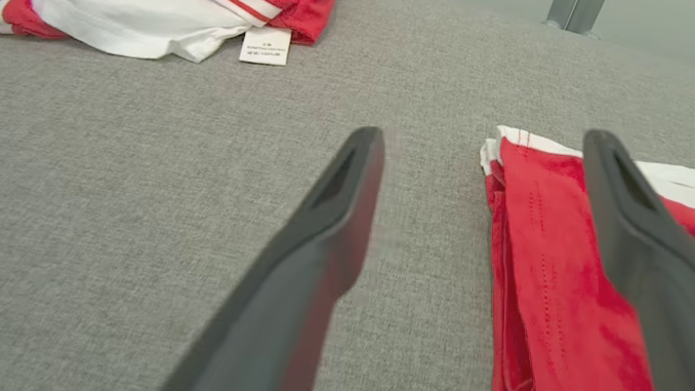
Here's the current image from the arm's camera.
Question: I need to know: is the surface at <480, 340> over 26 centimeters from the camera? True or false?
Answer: false

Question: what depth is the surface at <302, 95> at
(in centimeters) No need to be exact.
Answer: 29

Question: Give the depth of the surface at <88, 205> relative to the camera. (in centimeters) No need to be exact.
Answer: 23

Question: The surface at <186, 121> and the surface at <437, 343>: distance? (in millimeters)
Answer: 163

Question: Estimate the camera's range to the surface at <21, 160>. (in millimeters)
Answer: 249

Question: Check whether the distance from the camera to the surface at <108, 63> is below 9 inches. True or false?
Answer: false

